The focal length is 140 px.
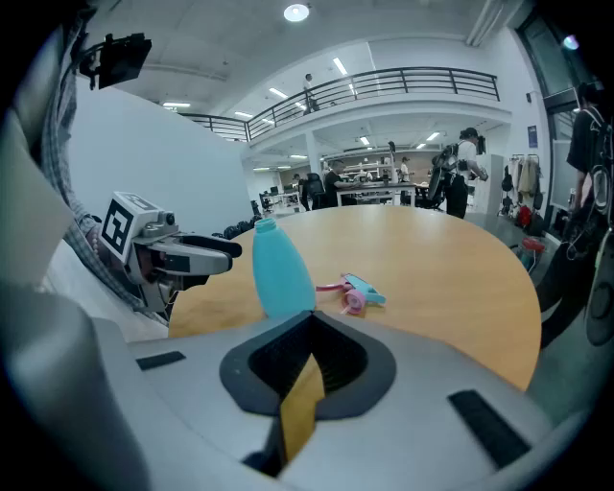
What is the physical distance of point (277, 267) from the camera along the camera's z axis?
0.487ft

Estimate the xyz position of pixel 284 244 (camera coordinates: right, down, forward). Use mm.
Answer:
(-27, 3, 151)

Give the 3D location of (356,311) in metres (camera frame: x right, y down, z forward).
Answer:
(0.062, 0.093, 0.178)

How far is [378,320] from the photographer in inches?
6.27

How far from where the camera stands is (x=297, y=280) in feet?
0.526

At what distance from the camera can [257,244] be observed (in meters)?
0.147

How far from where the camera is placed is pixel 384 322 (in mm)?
154

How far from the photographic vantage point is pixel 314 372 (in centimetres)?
11.6

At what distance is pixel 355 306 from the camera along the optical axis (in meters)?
0.178

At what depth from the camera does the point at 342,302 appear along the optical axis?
0.200m

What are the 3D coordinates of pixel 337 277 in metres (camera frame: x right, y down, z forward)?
(0.051, 0.067, 0.262)

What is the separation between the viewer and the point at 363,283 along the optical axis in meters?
0.204
